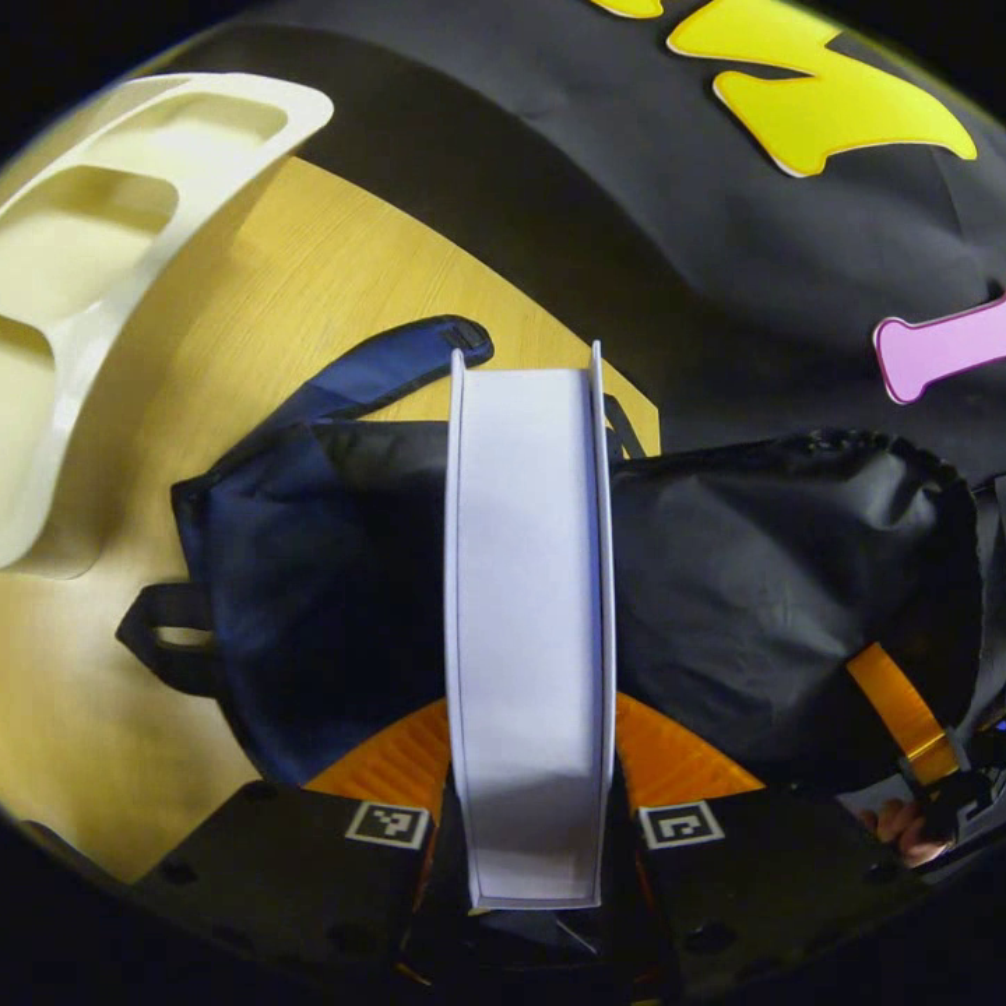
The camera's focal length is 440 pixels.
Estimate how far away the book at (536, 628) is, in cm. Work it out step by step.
Actual size: about 4.0 cm
Opposite edges: (445, 631), (614, 627)
Apparent size = sqrt((614 - 445)^2 + (631 - 627)^2) = 169 px
Depth = focal length * actual size / apparent size = 440 * 4.0 / 169 = 10.4 cm
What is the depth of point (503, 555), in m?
0.10
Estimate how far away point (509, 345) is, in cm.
42.8
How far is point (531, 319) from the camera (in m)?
0.47
